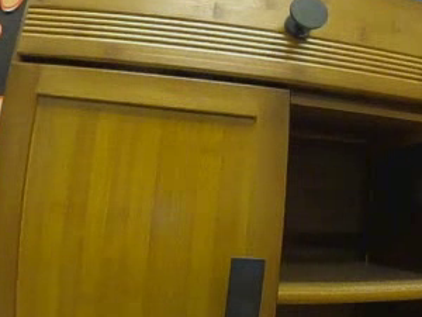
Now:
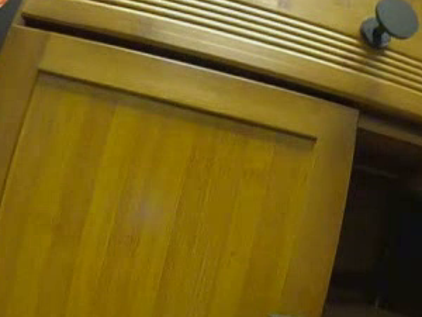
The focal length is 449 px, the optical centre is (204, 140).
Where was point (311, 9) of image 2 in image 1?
[241, 15]
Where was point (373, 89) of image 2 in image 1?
[301, 72]
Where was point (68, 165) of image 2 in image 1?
[70, 161]
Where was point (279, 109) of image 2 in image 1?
[224, 98]
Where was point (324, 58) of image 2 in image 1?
[256, 53]
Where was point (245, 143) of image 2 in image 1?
[201, 128]
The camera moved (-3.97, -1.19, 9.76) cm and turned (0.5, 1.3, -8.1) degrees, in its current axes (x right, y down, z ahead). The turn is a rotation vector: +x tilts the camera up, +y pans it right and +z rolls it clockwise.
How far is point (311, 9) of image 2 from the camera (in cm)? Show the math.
In image 1: (241, 15)
Lens distortion: too large to triangulate
Depth by eye ≈ 34.4 cm
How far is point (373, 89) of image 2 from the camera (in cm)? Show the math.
In image 1: (301, 72)
Lens distortion: too large to triangulate
Depth by eye ≈ 33.8 cm
